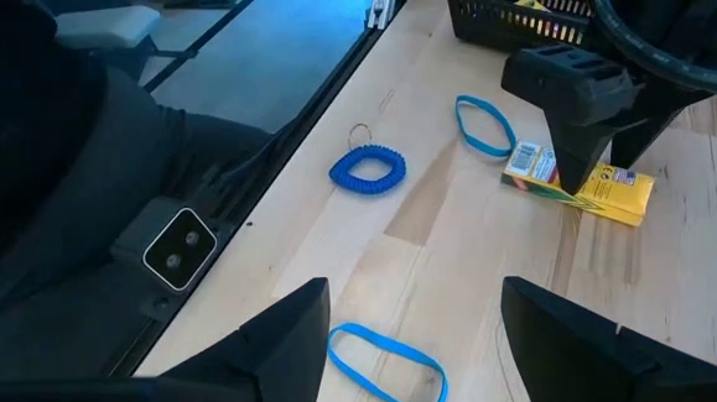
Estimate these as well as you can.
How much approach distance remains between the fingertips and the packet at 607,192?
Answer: 165 mm.
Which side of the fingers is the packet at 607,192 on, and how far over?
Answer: 138 mm right.
